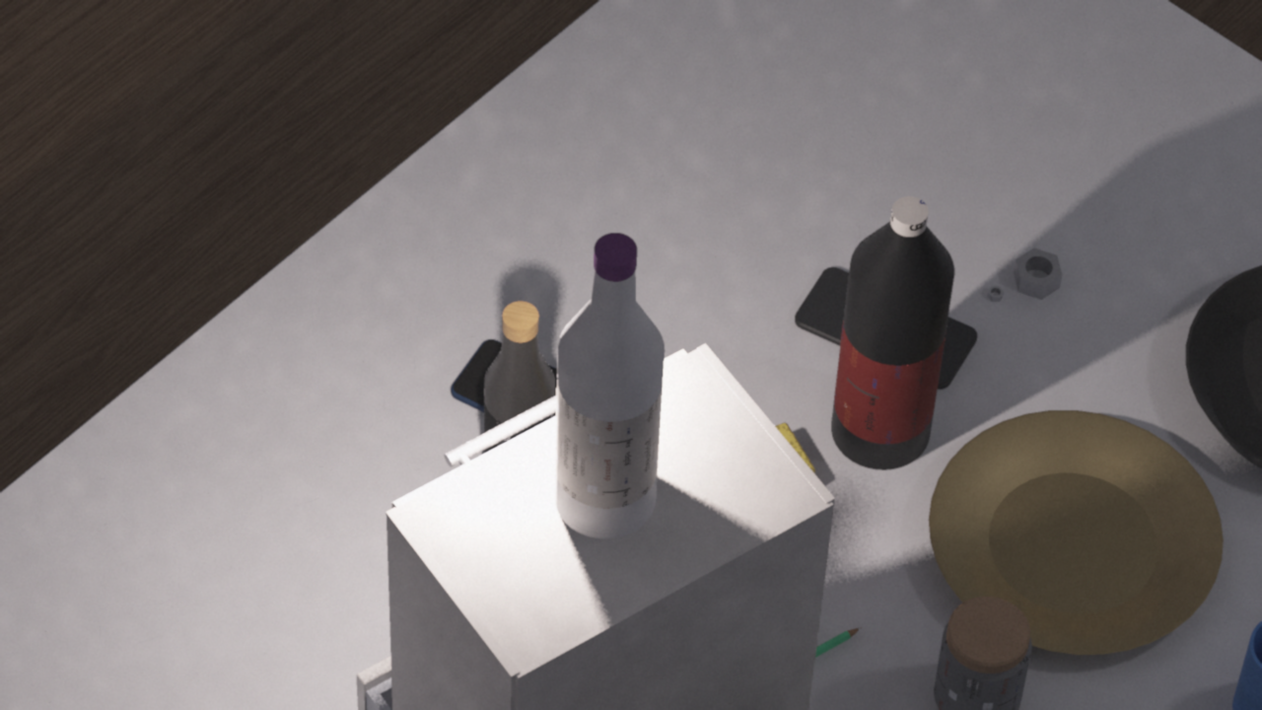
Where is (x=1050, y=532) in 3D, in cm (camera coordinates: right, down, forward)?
(36.4, 15.3, 358.2)

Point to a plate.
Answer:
(1078,530)

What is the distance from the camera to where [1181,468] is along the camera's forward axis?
3.604 meters

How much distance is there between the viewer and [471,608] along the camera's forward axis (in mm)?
3022

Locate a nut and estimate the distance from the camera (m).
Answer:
[1035,283], 3.722 m

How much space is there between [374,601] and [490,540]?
0.485 m

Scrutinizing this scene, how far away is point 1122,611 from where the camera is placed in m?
3.532

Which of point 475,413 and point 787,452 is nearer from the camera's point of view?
point 787,452

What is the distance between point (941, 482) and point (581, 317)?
757 mm

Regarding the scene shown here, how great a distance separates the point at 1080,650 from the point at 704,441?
525mm

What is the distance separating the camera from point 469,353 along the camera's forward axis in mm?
3682

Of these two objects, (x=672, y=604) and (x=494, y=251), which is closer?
(x=672, y=604)

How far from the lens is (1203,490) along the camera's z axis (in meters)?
3.589

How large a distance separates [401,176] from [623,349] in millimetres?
940

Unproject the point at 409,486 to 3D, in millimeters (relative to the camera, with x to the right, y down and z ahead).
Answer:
(-193, 115, 3595)

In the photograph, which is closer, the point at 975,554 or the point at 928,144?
the point at 975,554

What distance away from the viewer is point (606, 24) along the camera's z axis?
3.916 meters

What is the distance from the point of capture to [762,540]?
3066 millimetres

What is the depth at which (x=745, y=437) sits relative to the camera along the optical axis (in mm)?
3121
